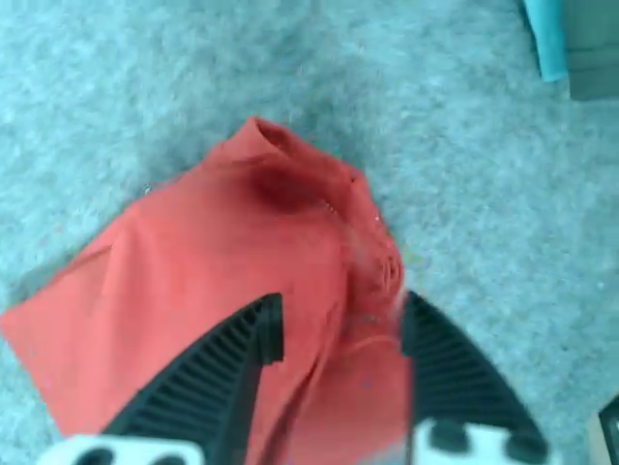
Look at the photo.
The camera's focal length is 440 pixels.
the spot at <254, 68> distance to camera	19.5cm
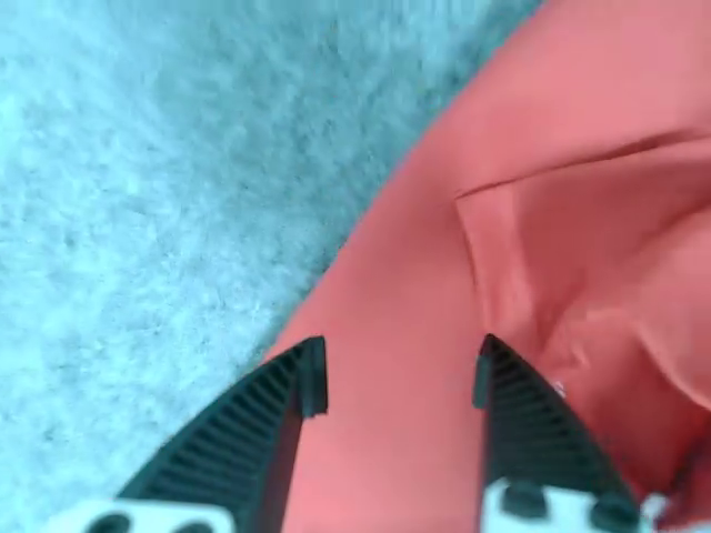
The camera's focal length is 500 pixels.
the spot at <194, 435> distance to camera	9.4cm
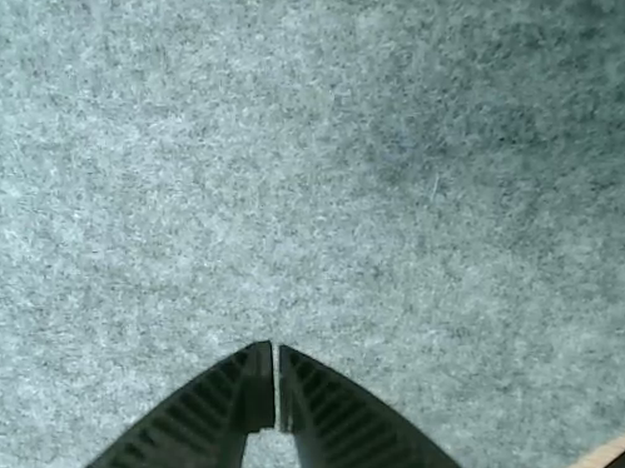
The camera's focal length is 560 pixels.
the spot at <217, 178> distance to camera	18.5cm
